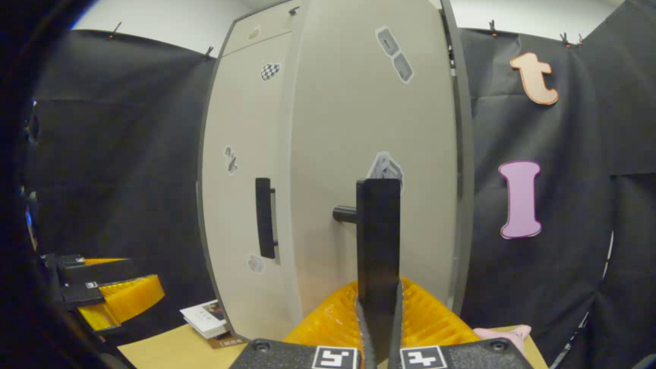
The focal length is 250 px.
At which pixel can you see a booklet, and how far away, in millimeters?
(209,320), 640 millimeters

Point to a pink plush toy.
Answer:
(513, 335)

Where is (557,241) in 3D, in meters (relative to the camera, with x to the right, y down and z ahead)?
(0.844, 0.253, 0.587)

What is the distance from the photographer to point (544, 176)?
24.49 inches

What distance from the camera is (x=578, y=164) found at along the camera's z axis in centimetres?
54.4

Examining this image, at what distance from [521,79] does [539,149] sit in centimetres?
33.9

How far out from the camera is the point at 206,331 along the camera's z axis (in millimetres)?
565

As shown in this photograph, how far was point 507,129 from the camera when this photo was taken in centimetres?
69.2

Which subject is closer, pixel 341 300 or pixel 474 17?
pixel 341 300

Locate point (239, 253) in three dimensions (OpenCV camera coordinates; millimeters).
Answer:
(-187, 157, 462)

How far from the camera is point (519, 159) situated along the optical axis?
67.0 centimetres

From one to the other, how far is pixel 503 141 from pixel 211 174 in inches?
36.00

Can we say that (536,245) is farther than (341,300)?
Yes

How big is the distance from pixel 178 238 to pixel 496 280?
1.388 metres

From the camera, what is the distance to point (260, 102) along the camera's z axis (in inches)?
16.86

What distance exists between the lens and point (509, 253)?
67.9 centimetres

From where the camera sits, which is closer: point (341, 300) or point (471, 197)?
point (341, 300)

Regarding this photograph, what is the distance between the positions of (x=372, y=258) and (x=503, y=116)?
905 millimetres

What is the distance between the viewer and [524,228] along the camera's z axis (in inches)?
25.47
